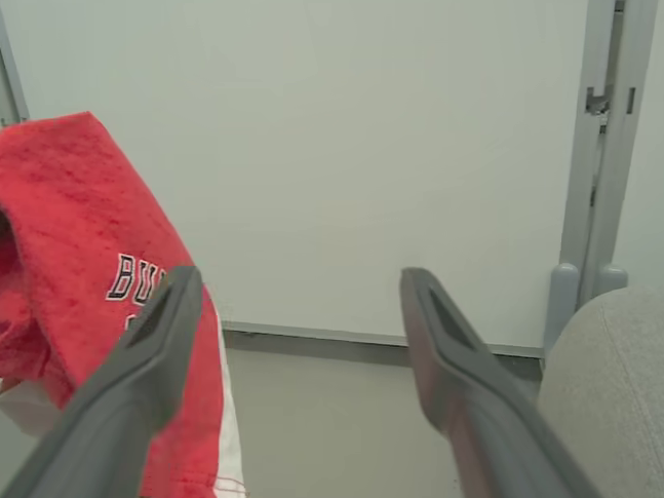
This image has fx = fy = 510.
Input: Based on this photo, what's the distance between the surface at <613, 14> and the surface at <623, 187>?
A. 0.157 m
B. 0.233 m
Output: B
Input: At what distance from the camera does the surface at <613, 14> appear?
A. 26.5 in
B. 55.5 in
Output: A
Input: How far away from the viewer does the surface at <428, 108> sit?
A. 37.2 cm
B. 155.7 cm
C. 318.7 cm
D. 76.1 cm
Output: D
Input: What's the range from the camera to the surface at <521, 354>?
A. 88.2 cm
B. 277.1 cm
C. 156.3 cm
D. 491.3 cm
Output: A
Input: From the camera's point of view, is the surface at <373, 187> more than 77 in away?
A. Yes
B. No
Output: B
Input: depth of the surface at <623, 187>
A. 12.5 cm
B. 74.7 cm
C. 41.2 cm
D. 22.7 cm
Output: B
